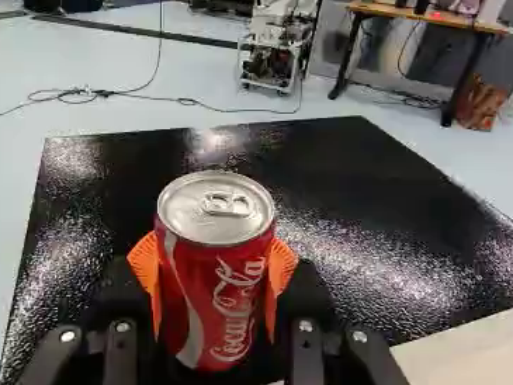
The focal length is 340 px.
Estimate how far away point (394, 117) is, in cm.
270.9
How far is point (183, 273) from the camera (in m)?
0.160
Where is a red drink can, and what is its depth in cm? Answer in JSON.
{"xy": [225, 292], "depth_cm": 16.4}
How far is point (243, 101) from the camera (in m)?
2.694
